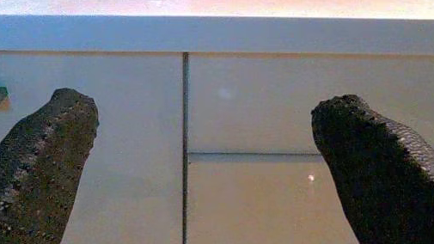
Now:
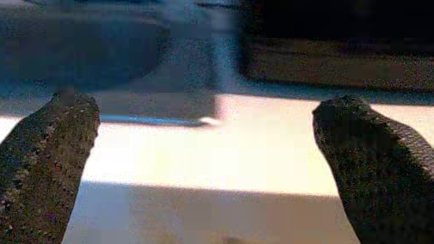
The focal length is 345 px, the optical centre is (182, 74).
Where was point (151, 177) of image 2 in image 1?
[132, 13]
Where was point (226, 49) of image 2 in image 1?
out of view
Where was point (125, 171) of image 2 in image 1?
[116, 12]
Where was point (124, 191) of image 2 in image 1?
[115, 22]
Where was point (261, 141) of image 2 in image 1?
[206, 0]
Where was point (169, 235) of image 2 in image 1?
[146, 57]
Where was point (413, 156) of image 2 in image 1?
on the gripper
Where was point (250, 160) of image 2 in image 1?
[197, 6]
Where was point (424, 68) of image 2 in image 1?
out of view
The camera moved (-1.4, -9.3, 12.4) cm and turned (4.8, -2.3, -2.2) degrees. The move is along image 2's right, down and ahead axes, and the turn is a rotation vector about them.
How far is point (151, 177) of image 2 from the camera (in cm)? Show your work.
Match in image 1: (132, 13)
Lens distortion: small
Without the rotation = (132, 13) rotated by (-4.8, 2.3, 2.2) degrees = (148, 41)
Shift in y = 41 - 177 = -136 px
Pixels from centre = 41 - 74 = -33 px
Depth = (focal length * move down - pixels from centre * move ahead) / shift = (345 * (-9.3) - (-33) * 12.4) / (-136) = (-3208.5 - (-409.2)) / (-136) = -2799.3 / (-136) = 20.6 cm
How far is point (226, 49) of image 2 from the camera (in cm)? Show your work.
Match in image 1: out of view, so can't triangulate
Estimated depth ~ 44.5 cm
